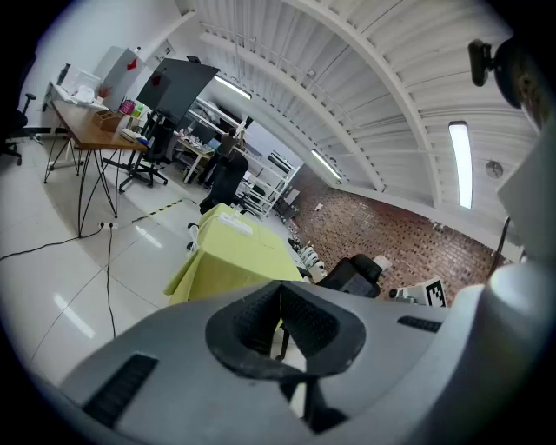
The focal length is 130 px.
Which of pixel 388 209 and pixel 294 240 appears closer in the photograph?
pixel 388 209

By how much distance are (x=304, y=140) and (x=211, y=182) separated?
2.929 m

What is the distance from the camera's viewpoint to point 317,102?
6.376 ft

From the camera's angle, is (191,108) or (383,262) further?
(191,108)

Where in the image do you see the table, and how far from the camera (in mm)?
[231,256], 519 mm

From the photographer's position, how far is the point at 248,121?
5.377 metres

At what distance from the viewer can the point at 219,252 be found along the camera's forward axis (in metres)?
0.487

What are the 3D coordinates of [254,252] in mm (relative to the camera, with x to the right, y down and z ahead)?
(-130, 189, 679)

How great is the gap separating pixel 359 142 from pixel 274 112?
8.237 feet

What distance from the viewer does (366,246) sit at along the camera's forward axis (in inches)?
96.83

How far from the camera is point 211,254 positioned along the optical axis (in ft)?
1.479

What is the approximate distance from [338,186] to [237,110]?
14.883 ft

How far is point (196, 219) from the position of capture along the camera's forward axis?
5.797 feet

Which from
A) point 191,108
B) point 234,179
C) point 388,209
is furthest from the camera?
point 191,108

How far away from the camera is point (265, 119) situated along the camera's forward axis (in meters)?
3.503

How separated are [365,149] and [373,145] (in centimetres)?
30.1

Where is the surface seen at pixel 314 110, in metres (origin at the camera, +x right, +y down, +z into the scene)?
(0.652, -2.006, 2.031)

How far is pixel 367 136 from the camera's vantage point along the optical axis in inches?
76.19
